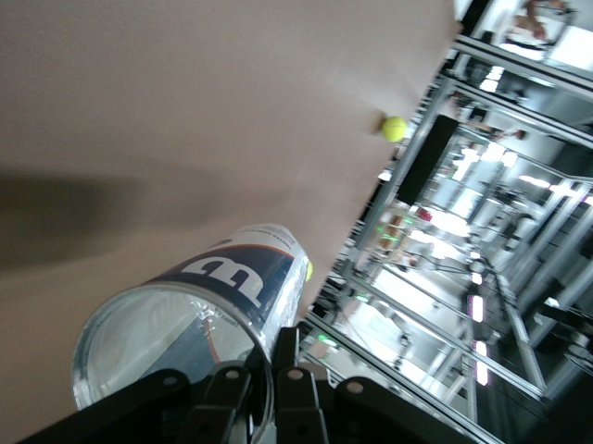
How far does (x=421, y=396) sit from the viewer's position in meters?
1.386

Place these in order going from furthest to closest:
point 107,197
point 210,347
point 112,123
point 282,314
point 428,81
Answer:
point 428,81
point 107,197
point 112,123
point 210,347
point 282,314

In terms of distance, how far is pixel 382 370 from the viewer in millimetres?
1442

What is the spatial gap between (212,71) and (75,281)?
0.756ft

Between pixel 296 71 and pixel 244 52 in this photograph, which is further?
pixel 296 71

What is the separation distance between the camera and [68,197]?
0.273 m

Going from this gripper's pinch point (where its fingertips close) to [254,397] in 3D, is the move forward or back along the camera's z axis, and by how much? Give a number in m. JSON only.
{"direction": "back", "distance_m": 0.043}

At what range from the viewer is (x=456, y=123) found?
1820 mm

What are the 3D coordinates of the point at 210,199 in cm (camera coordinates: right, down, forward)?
(-11.0, -3.3, 44.5)

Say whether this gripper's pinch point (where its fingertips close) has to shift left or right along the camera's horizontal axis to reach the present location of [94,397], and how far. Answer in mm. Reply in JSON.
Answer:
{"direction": "left", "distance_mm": 72}

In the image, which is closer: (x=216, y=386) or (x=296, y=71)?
(x=216, y=386)

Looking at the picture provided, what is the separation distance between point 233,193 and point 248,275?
0.345 metres

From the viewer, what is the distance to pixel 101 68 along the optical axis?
244 millimetres

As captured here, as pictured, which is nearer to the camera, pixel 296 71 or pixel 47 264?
pixel 47 264

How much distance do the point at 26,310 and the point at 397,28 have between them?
73.6cm

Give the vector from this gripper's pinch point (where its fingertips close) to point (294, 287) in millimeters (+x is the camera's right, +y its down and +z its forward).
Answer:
(7, -28, 36)

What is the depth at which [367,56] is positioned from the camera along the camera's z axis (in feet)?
2.102

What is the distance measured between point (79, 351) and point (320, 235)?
0.903 metres

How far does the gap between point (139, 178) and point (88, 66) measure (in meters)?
0.110

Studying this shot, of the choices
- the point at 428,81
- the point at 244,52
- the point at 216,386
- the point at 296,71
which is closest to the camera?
the point at 216,386

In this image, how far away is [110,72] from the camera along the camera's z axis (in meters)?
0.251

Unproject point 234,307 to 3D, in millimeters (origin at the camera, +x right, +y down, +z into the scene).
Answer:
(-23, 29, 128)

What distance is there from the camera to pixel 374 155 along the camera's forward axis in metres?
1.094

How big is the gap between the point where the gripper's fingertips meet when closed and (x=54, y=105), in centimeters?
21.5

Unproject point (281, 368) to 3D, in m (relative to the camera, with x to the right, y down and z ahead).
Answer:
(-0.006, 0.050, 0.125)

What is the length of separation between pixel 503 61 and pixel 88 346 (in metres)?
1.450

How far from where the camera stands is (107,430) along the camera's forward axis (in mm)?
91
